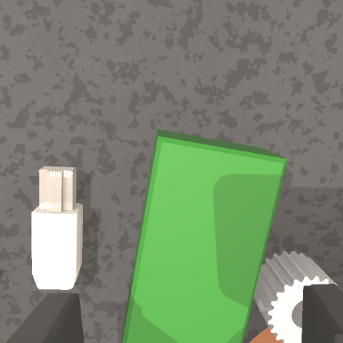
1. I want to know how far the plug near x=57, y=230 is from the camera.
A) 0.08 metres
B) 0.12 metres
B)
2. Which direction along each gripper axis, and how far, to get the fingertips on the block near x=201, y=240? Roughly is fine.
0.00 metres to the right, 0.01 metres up, 0.02 metres forward
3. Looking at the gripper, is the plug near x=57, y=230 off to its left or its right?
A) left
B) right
A)
